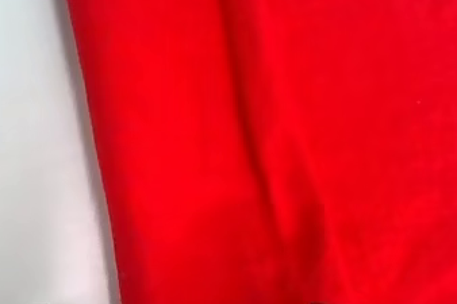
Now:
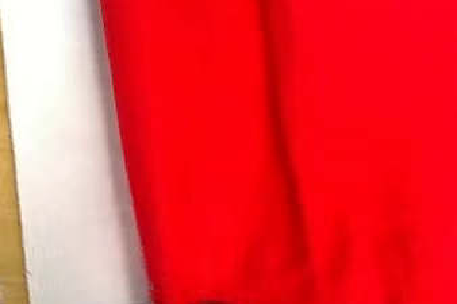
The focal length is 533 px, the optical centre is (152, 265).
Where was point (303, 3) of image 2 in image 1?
[174, 109]
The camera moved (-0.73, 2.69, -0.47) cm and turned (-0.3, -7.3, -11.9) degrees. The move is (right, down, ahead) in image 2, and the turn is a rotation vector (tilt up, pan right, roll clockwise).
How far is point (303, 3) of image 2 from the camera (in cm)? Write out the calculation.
In image 1: (174, 109)
Lens distortion: small
With the camera's turn undone = (174, 109) rotated by (0.3, 7.3, 11.9) degrees = (275, 118)
Parallax in y = 118 - 3 = 115 px
Pixels from centre = 118 - 265 = -147 px
Depth = (focal length * move down - pixels from centre * move ahead) / parallax = (533 * 2.69 - (-147) * (-0.47)) / 115 = (1433.77 - 69.09) / 115 = 1364.68 / 115 = 11.9 cm
